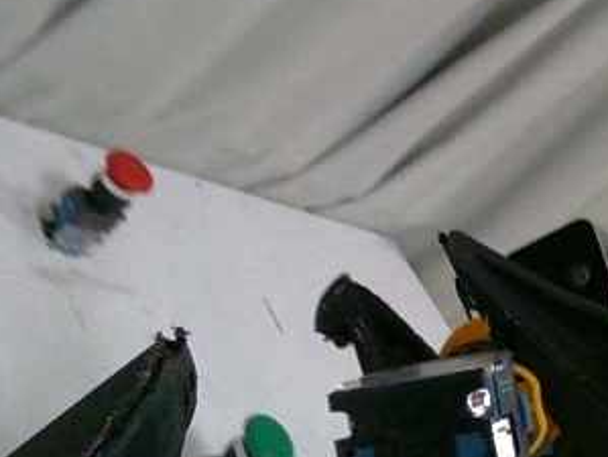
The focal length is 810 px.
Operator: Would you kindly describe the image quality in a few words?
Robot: Grainy and somewhat blurry
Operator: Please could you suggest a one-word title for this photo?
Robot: Workbench
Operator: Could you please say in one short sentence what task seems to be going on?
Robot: A gripper seems to be handling or approaching push-button-like parts on a white surface.
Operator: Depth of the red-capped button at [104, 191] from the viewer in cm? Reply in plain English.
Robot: Somewhere near 57.7 cm.
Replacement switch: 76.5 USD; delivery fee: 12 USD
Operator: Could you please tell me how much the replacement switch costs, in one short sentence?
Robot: The replacement switch costs 76.5 USD.
